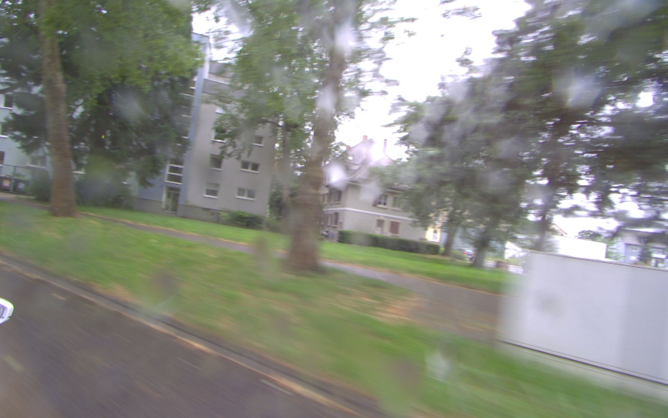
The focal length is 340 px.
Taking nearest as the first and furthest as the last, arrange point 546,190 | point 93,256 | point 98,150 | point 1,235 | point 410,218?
1. point 93,256
2. point 1,235
3. point 546,190
4. point 98,150
5. point 410,218

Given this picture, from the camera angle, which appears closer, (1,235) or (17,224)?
(1,235)

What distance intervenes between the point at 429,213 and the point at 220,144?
70.8 ft

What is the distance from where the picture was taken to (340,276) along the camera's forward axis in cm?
780

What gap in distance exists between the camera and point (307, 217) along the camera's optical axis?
24.9 feet

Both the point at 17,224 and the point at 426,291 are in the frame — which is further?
the point at 17,224

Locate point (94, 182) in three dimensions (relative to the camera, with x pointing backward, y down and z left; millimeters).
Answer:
(-22021, -2200, 15437)

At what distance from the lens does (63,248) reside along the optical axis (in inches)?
257

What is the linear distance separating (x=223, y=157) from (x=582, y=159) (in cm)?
2632

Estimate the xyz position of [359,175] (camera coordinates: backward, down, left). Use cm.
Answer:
(-4073, -492, -287)

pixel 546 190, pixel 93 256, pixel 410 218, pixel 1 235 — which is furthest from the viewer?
pixel 410 218

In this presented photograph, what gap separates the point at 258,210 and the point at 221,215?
4.13 m

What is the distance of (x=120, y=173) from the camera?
21158 mm

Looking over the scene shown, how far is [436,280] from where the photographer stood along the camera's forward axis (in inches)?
415

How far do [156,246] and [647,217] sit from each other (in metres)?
14.9

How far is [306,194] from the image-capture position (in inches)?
298

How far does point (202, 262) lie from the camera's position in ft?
24.3

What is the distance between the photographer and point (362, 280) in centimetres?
781

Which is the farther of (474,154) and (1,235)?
(474,154)

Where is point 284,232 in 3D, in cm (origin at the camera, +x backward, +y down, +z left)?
(-2950, 119, 440)

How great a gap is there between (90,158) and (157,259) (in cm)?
1744

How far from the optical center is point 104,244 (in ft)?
26.1

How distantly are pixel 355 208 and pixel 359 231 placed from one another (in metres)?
2.57
